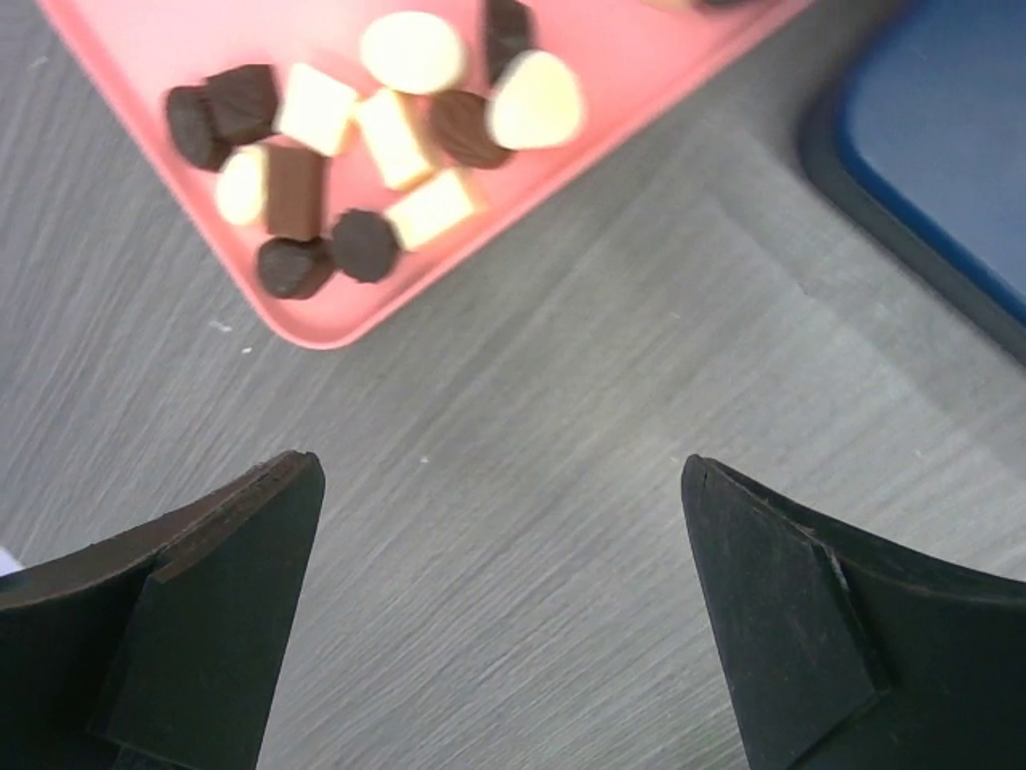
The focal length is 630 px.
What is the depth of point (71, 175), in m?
0.303
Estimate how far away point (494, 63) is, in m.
0.215
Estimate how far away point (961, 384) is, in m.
0.223
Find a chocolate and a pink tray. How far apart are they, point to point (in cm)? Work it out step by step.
Chocolate: at (318, 109), depth ≈ 23.9 cm
Pink tray: at (642, 64), depth ≈ 21.9 cm
Offset across the image ≈ 12.0 cm
Depth offset = 23.9 − 21.9 = 2.0 cm
Straight-line distance = √(offset across the image² + depth offset²) = √(12.0² + 2.0²) = 12.2 cm
